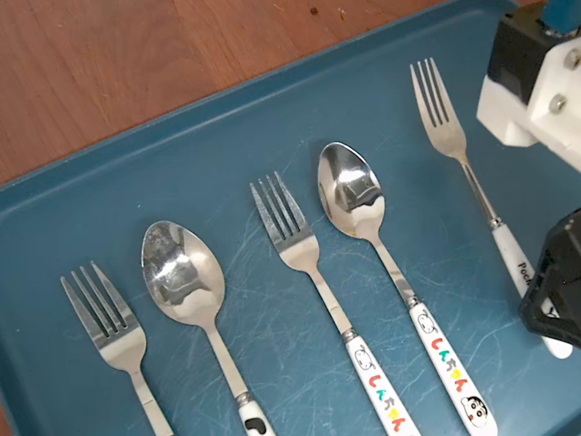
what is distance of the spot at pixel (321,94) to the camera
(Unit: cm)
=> 30.4
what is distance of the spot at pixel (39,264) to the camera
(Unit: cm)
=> 27.9
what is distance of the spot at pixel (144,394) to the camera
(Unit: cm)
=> 24.7
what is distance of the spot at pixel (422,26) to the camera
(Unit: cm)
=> 31.7
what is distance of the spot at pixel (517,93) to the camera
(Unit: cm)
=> 18.4
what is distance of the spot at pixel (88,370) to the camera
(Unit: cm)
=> 25.8
